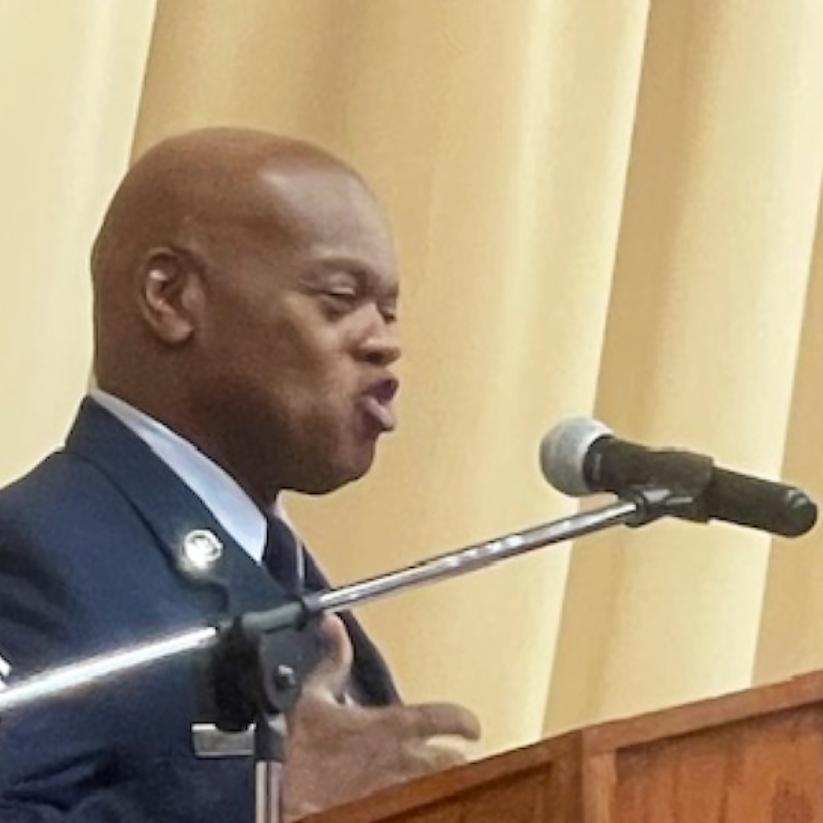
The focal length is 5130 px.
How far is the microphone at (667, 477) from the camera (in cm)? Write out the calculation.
Edges: (539, 452), (818, 506)
Real size across the view ≈ 15.7 cm
Size in pixels = √((818 - 539)² + (506 - 452)²) = 284 px
Distance from the camera = focal length · real size / size in pixels = 5130 · 15.7 / 284 = 283.6 cm
